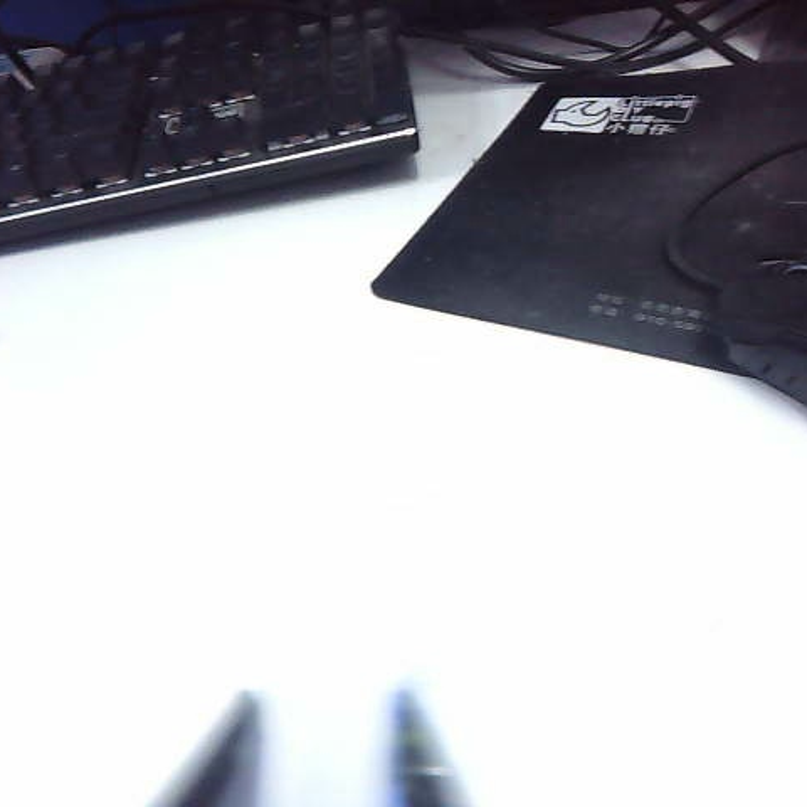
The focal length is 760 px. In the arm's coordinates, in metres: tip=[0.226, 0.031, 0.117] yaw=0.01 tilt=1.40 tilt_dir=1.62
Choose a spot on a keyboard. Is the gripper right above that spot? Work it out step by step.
Keyboard: at (118, 133)
Spot straight below the gripper: below the picture
Gap right in the picture ≈ -0.158 m
Gap up in the picture ≈ 0.347 m
Picture right, in the arm's axes = (cos(yaw), sin(yaw)) = (cos(0.01), sin(0.01)) = (1.000, 0.010)
Picture up, in the arm's axes = (-sin(yaw), cos(yaw)) = (-0.010, 1.000)
Move = gap right × picture right + gap up × picture up = -0.158 × (1.000, 0.010) + 0.347 × (-0.010, 1.000) = (-0.161, 0.345) m
Target = tip + move = (0.226, 0.031) + (-0.161, 0.345) = (0.065, 0.376) m
Distance to move = √((-0.161)² + 0.345²) = 0.381 m
Lined up (within 0.02 m)? 0.381 ≥ 0.02, so no
